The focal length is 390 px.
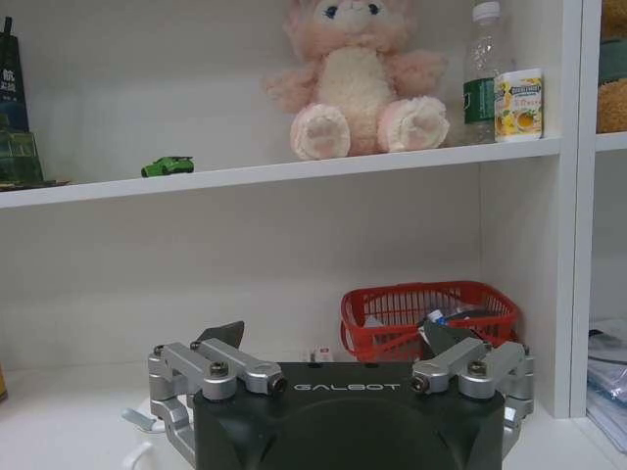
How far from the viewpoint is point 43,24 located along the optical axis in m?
0.643

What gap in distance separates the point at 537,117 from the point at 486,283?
31.7 centimetres

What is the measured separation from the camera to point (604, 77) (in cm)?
50.6

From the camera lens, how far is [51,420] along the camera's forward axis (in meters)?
0.586

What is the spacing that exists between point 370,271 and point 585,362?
340 millimetres

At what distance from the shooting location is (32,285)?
73.4 centimetres

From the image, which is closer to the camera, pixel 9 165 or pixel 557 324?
pixel 557 324

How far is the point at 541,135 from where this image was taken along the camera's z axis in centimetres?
45.5

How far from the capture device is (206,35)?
0.635 m

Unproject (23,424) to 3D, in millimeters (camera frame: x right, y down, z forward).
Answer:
(-444, 279, 583)

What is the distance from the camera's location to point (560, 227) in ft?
1.436

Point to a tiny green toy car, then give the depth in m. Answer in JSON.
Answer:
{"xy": [168, 166], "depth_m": 0.476}

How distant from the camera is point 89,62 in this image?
25.65 inches

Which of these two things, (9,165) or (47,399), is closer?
(9,165)

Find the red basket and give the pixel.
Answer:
[431, 315]

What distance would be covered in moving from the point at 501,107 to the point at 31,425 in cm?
79.3

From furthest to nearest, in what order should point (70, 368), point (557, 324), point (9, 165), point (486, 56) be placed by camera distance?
point (70, 368) → point (9, 165) → point (486, 56) → point (557, 324)

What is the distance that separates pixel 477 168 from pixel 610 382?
0.362 m

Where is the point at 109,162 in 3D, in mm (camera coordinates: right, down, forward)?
(-367, -141, 683)
